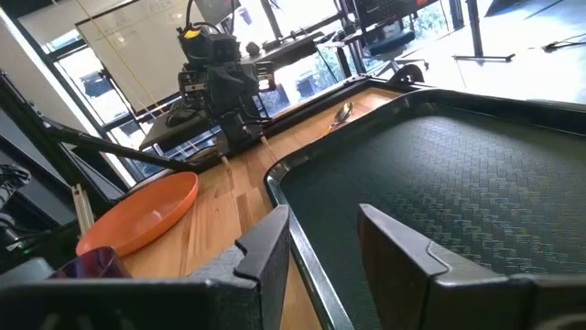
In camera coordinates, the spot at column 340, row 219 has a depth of 14.5 in.
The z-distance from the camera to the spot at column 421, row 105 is 21.4 in.
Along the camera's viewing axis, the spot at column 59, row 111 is 113.9 in out.
